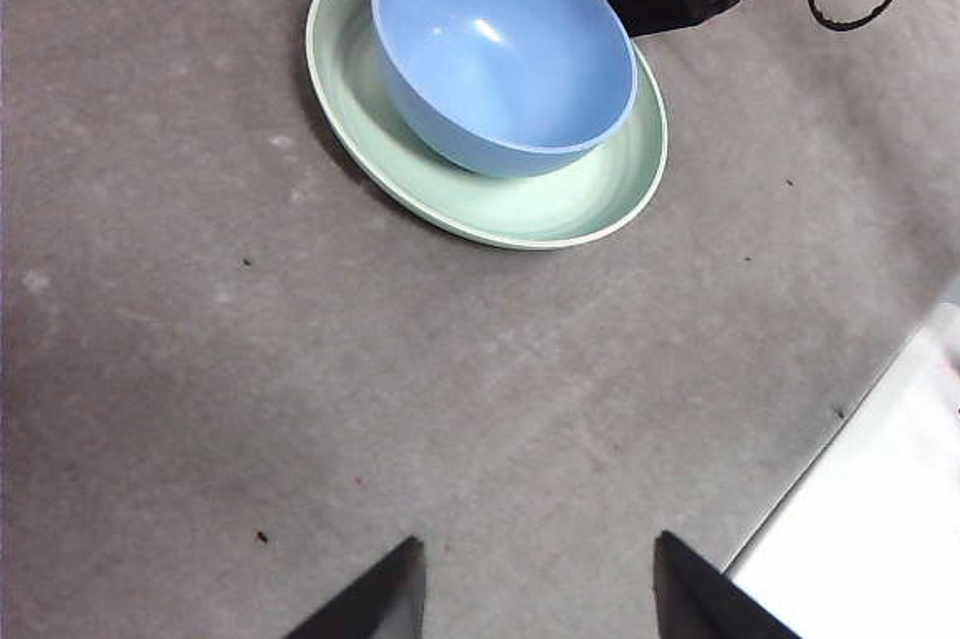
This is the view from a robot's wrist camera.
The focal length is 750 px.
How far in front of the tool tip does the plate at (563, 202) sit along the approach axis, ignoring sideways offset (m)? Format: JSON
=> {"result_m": 0.318}
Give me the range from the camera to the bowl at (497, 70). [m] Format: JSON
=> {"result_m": 0.430}
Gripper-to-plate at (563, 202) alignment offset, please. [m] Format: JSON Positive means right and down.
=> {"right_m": 0.011, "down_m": -0.016}
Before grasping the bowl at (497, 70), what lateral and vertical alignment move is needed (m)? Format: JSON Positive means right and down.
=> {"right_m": -0.027, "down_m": -0.084}
